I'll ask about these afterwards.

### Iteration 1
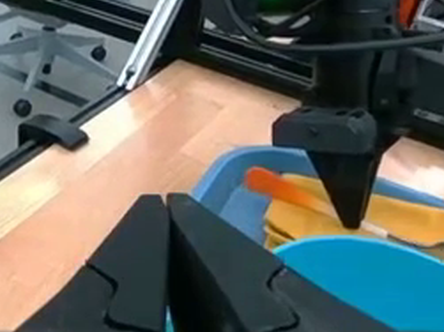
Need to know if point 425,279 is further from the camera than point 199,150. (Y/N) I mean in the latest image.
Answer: N
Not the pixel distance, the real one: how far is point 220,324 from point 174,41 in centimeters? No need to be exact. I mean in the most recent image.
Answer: 62 cm

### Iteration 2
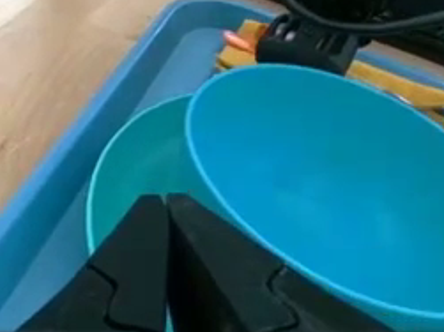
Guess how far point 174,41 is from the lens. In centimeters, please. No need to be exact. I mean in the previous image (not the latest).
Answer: 66 cm
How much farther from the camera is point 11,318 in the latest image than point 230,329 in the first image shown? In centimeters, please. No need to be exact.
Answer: 17 cm
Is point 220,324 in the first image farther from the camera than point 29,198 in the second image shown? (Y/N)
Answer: N
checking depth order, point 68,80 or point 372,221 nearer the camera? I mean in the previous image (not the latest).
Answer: Point 372,221
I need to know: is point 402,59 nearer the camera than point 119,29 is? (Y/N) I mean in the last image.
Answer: N
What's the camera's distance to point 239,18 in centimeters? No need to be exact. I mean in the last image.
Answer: 50 cm
